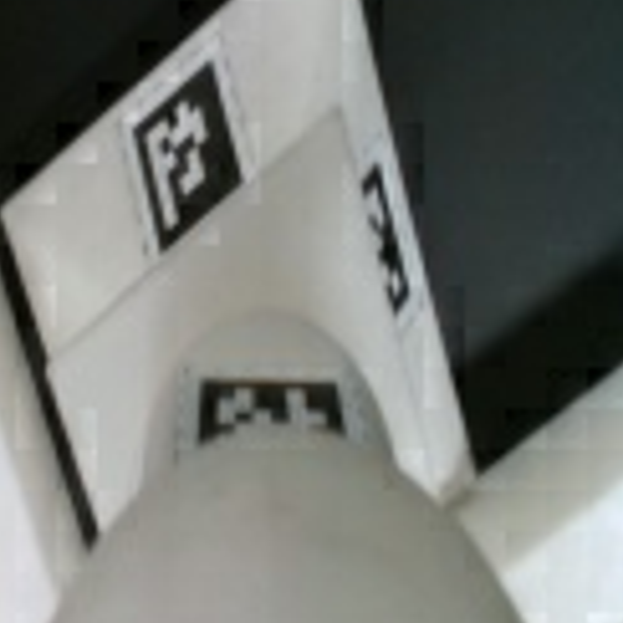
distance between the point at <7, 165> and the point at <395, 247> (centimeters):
9
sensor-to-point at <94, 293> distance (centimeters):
18
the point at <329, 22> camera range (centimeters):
18
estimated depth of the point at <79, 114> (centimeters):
19
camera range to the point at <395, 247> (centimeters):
19
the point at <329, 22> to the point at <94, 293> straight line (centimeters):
6
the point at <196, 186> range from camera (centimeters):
17
